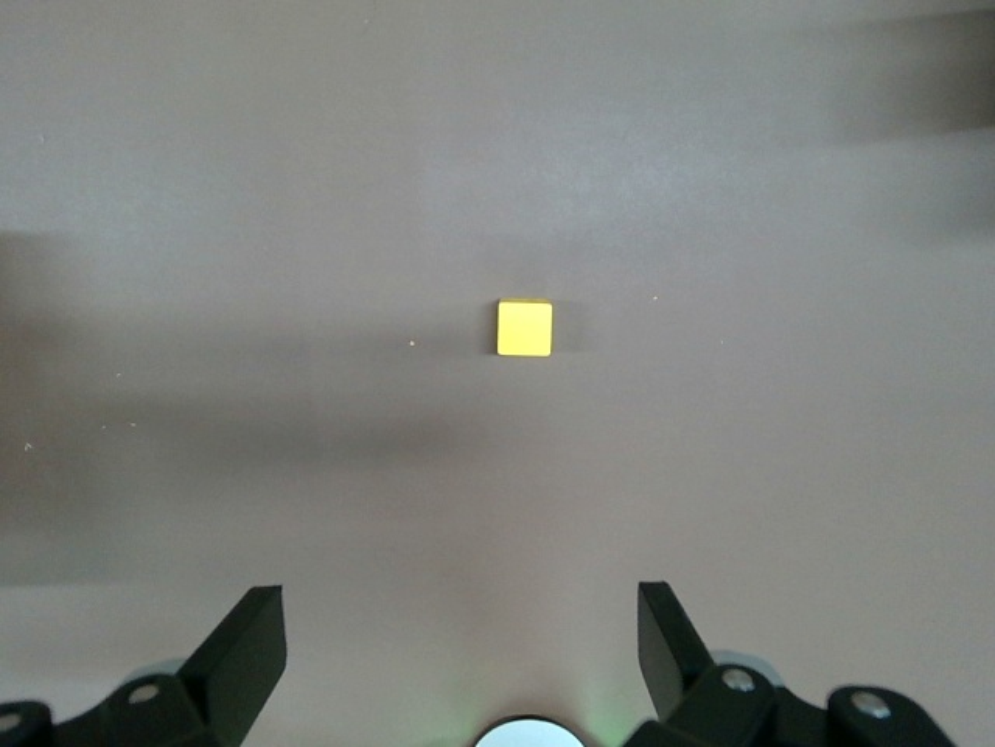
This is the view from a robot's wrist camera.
(1) Tell me if the yellow block would slide into a 5 inches opening without touching the sides. Yes or no?
Solution: yes
(2) How far is the yellow block from where the picture was taken? Tell me briefly.
Solution: It's roughly 22.1 inches from the lens.
